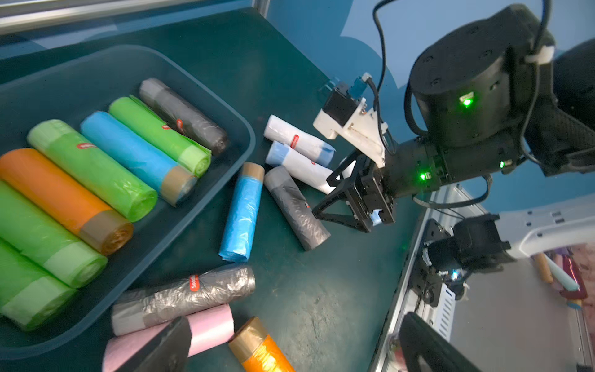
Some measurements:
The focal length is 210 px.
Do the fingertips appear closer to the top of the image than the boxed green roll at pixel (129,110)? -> No
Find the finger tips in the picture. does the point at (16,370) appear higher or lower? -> Lower
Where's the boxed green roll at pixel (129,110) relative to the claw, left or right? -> Left
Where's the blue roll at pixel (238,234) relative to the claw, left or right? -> Left
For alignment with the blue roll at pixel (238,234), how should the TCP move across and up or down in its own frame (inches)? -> Left 3.0 inches; down 3.4 inches
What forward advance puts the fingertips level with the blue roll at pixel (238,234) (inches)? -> 7.1 inches
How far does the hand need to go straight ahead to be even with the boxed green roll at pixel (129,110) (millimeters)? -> 261 millimeters
